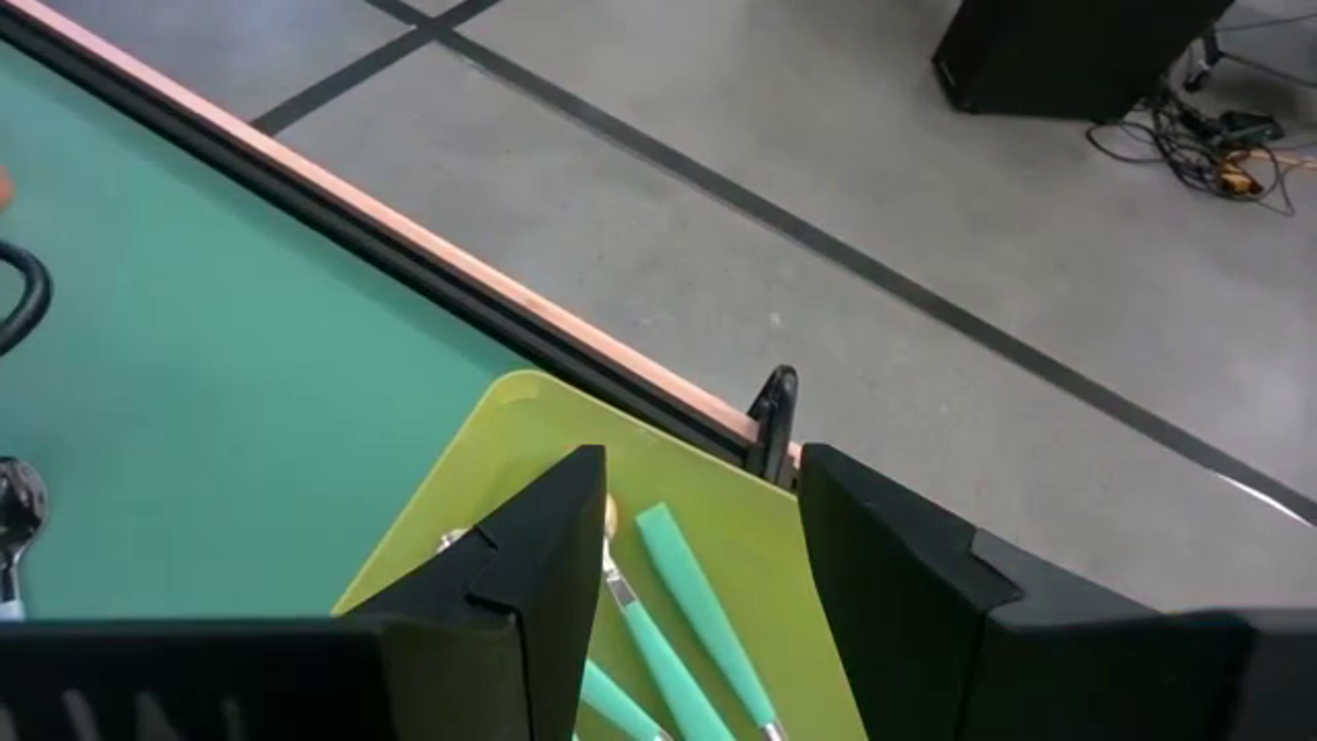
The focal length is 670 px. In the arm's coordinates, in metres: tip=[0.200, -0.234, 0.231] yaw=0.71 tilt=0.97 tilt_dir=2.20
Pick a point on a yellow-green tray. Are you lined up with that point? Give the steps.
Yellow-green tray: at (484, 484)
Going straight down, the gripper lands at: (620, 701)
Error right in the picture: about -0.070 m
Error up in the picture: about 0.096 m
Picture right, in the arm's axes = (cos(yaw), sin(yaw)) = (cos(0.71), sin(0.71)) = (0.758, 0.652)
Picture up, in the arm's axes = (-sin(yaw), cos(yaw)) = (-0.652, 0.758)
Move = error right * picture right + error up * picture up = -0.070 * (0.758, 0.652) + 0.096 * (-0.652, 0.758) = (-0.116, 0.027) m
Goal = tip + move = (0.200, -0.234) + (-0.116, 0.027) = (0.084, -0.207) m
Length of the move = sqrt((-0.116)^2 + 0.027^2) = 0.119 m
Lined up (within 0.02 m)? 0.119 >= 0.02, so no
